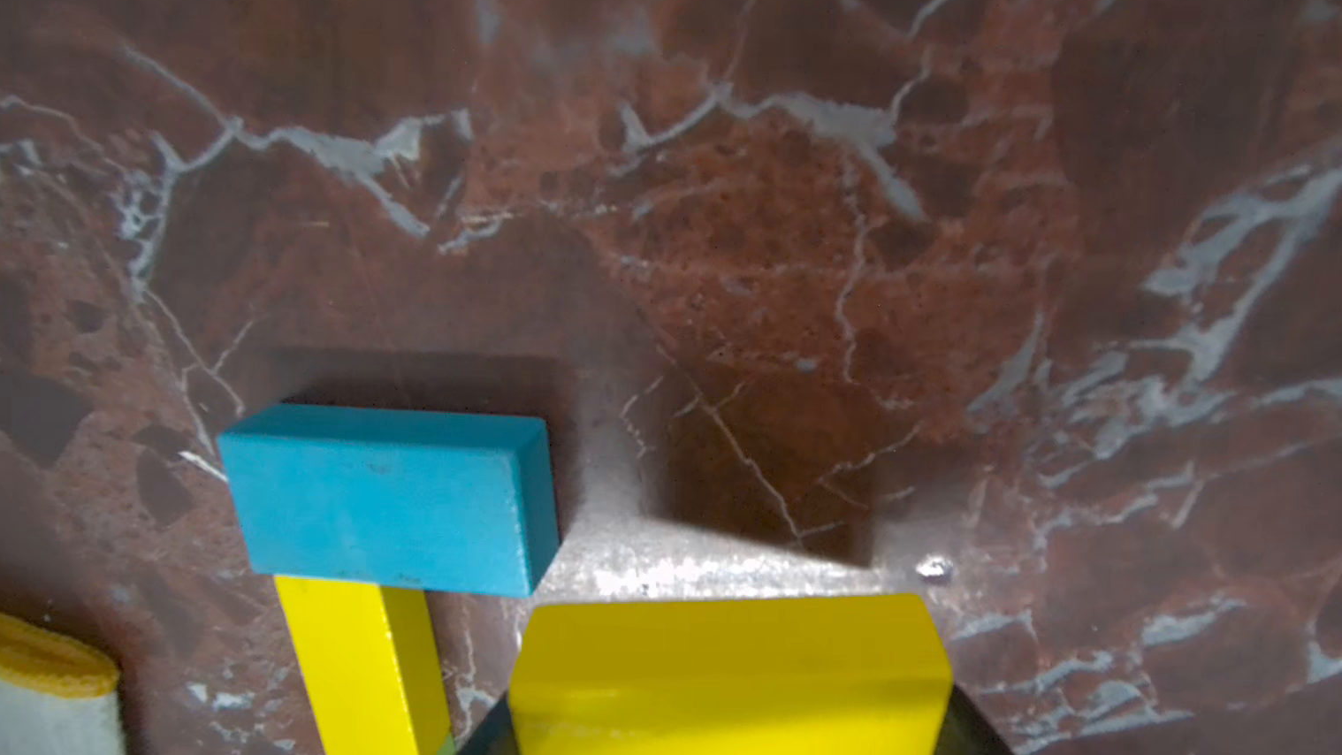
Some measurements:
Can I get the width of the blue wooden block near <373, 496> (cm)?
It's about 3.2 cm across.
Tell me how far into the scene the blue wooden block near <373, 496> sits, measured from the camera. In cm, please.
Estimated at 11.1 cm.
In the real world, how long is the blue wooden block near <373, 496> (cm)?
Around 6.2 cm, longest side.
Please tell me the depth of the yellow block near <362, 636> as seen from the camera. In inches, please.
About 4.9 in from the camera.
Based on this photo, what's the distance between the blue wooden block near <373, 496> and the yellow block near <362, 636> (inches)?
Around 1.4 in.
